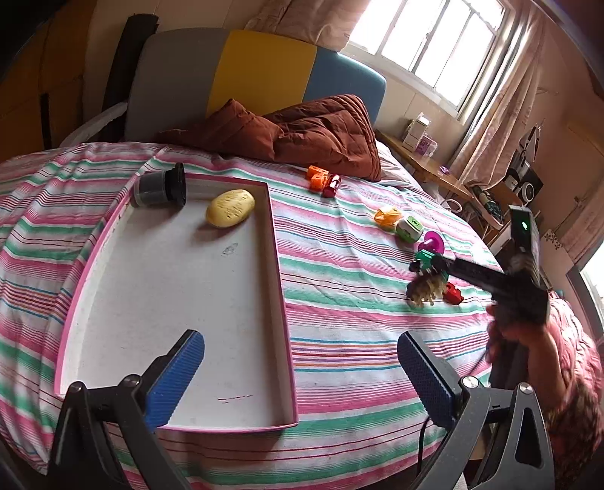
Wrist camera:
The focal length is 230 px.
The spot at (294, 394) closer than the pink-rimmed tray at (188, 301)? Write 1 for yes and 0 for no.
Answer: 1
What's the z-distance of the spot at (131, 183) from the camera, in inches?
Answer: 10.5 in
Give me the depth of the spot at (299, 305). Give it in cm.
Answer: 23.7 cm
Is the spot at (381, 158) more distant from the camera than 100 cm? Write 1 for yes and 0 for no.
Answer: 0
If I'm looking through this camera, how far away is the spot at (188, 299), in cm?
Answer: 19.7 cm
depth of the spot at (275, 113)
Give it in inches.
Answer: 24.2 in
